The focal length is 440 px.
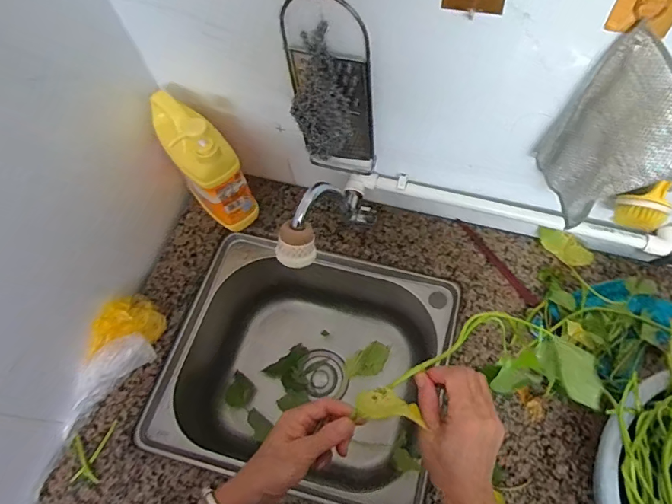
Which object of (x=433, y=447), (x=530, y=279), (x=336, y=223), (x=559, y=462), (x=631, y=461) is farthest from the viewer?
(x=336, y=223)

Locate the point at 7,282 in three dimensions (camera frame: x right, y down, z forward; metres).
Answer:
(-0.379, 0.035, 0.543)

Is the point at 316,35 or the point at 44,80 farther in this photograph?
the point at 44,80

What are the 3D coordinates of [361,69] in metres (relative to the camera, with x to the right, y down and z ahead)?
(0.033, -0.222, 0.535)

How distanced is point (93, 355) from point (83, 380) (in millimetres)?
36

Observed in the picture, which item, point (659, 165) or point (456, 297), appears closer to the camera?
point (659, 165)

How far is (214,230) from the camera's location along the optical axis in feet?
2.530

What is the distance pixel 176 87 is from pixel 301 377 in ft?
1.700

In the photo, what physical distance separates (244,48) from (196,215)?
0.295 m

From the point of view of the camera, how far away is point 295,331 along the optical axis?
86.5cm

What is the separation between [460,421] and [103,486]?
49.4 centimetres

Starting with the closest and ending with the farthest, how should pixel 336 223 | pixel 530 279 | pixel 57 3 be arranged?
pixel 57 3 → pixel 530 279 → pixel 336 223

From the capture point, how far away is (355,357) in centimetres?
48.6

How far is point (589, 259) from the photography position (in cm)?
68.8

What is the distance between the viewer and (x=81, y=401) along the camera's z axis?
64.6 centimetres

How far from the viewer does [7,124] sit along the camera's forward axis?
1.706ft

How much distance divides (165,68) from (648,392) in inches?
29.82

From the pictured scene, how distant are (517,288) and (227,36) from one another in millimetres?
565

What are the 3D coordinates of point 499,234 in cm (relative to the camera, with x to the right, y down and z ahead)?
(28.3, -3.1, 74.0)

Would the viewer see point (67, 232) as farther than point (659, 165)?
Yes

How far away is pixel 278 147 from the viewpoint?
0.744 metres

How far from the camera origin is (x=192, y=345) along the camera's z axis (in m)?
0.727

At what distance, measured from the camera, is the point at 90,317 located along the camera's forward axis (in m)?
0.647
